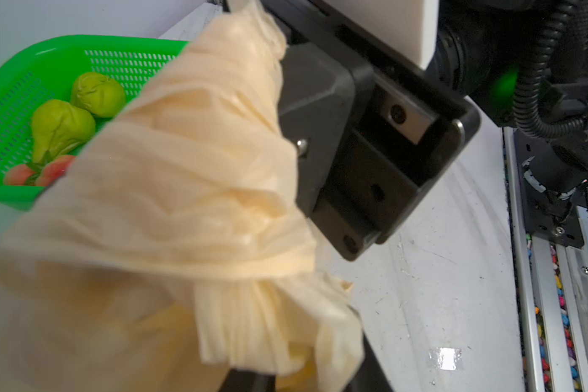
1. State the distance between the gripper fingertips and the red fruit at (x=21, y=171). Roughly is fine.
43 cm
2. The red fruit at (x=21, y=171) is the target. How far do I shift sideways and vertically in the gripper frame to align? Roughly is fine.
left: 35 cm and down: 8 cm
